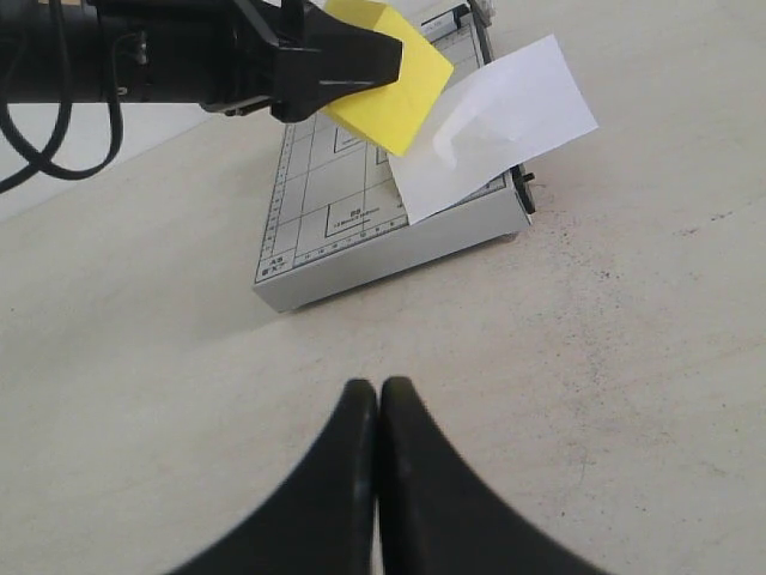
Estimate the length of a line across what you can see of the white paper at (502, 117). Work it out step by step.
Actual span ≈ 11.9 cm
Endpoints: (393, 175), (574, 79)
Apparent span = √((574 - 393)² + (175 - 79)²) = 205 px
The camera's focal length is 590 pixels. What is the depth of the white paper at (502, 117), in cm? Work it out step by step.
Distance from the camera = focal length × actual span / apparent span = 590 × 11.9 / 205 = 34.2 cm
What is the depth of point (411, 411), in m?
0.100
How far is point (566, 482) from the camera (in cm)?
24.9
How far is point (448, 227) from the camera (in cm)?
34.2
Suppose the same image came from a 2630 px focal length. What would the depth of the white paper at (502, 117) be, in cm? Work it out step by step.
Distance from the camera = focal length × actual span / apparent span = 2630 × 11.9 / 205 = 152.7 cm
